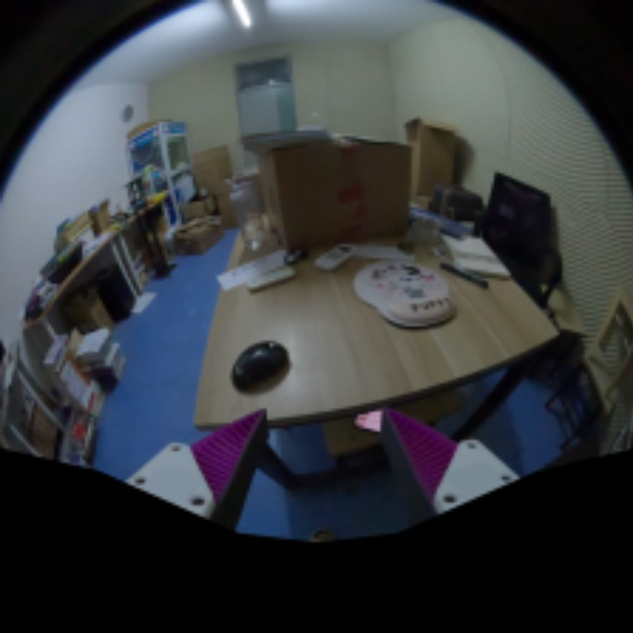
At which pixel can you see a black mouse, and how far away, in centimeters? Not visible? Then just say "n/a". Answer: (259, 364), 37.8 cm
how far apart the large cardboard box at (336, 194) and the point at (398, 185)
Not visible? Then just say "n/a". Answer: 20.7 cm
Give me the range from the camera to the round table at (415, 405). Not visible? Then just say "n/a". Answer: n/a
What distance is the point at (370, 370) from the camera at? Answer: 38.0 cm
